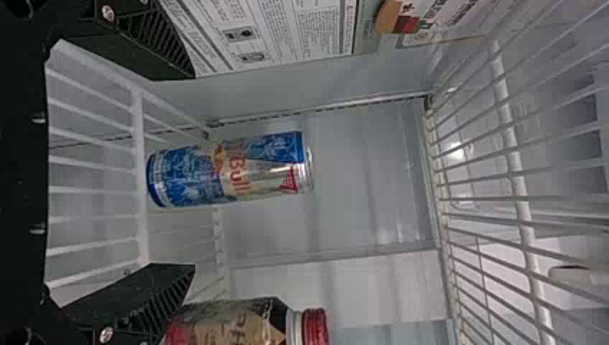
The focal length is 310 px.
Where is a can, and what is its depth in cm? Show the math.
Position in the image: (256, 168)
Endpoints: (149, 181), (311, 160)
Apparent size = sqrt((311 - 149)**2 + (181 - 160)**2) = 163 px
Physical size ~ 13.0 cm
Depth = focal length * physical size / apparent size = 310 * 13.0 / 163 = 24.7 cm
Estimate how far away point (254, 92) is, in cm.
32.0
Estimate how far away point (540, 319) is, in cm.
20.5
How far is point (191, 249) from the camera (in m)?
0.364
